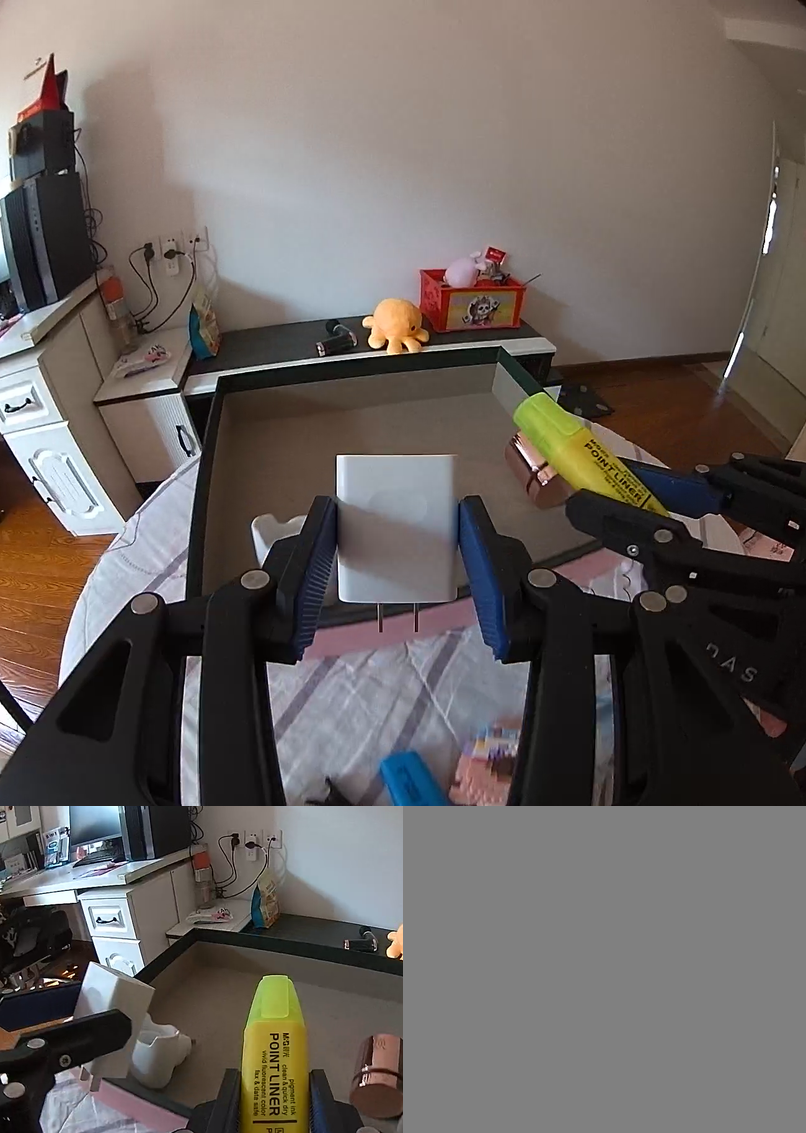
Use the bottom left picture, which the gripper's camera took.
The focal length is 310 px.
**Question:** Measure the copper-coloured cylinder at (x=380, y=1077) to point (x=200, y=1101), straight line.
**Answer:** 5.7 inches

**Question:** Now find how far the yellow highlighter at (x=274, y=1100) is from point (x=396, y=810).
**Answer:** 49.8 inches

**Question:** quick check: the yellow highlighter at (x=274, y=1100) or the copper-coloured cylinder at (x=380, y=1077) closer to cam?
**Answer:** the yellow highlighter

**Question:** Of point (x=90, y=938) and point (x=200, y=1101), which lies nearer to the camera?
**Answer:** point (x=200, y=1101)

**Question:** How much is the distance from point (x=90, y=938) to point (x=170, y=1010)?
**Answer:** 86.2 inches

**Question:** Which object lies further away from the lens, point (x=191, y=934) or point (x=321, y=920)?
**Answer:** point (x=321, y=920)

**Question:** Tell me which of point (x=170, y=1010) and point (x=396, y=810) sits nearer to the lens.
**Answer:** point (x=170, y=1010)

